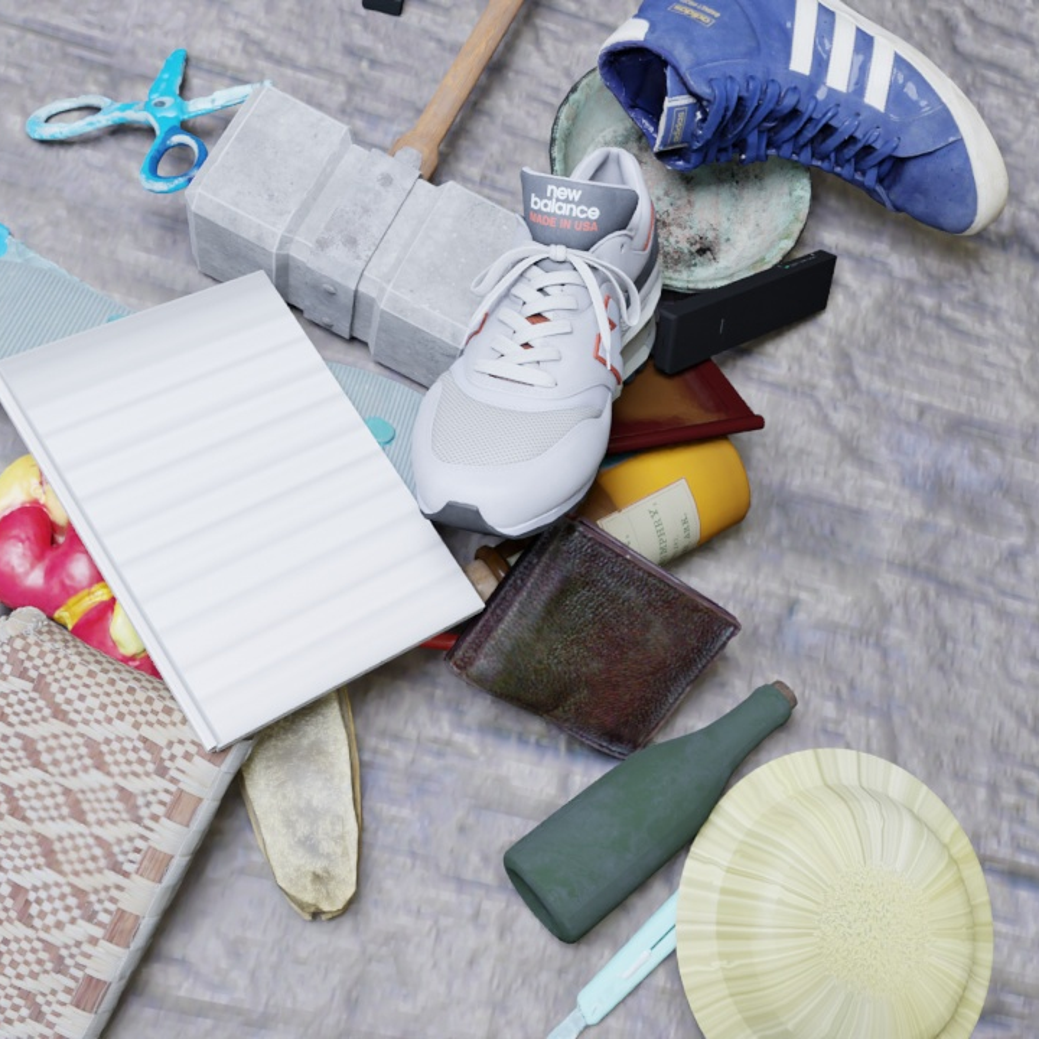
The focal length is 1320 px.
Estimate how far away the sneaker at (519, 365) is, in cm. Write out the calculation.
Edges: (622, 149), (470, 530)
Actual size across the view: about 19.4 cm
Size in the image = sqrt((622 - 470)^2 + (530 - 149)^2) = 410 px
Depth = focal length * actual size / size in the image = 1320 * 19.4 / 410 = 62.5 cm
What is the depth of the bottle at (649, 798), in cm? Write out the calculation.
Edges: (527, 907), (786, 687)
Actual size across the view: about 17.3 cm
Size in the image = sqrt((786 - 527)^2 + (907 - 687)^2) = 340 px
Depth = focal length * actual size / size in the image = 1320 * 17.3 / 340 = 67.2 cm
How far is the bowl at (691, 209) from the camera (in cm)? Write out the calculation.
Edges: (551, 130), (795, 244)
Actual size across the view: about 15.9 cm
Size in the image = sqrt((795 - 551)^2 + (244 - 130)^2) = 269 px
Depth = focal length * actual size / size in the image = 1320 * 15.9 / 269 = 78.0 cm
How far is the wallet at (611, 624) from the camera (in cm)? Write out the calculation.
Edges: (498, 583), (681, 700)
Actual size across the view: about 10.8 cm
Size in the image = sqrt((681 - 498)^2 + (700 - 583)^2) = 217 px
Depth = focal length * actual size / size in the image = 1320 * 10.8 / 217 = 65.7 cm
